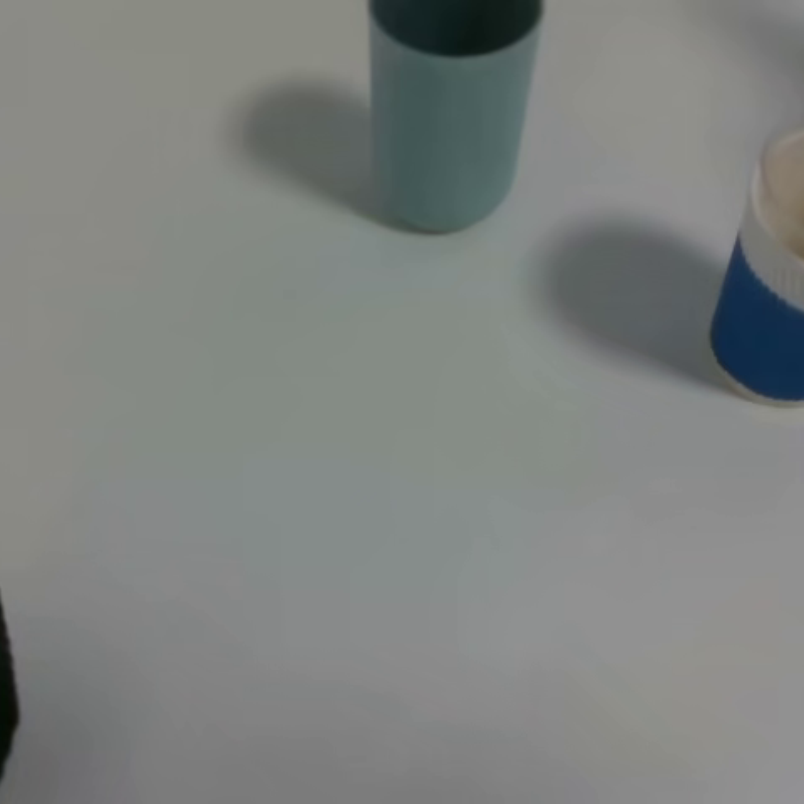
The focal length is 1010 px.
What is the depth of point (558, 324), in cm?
41.6
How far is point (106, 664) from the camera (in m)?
0.34
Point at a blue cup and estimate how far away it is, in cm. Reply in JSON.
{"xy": [453, 59], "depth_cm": 35.6}
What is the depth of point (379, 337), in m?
0.41
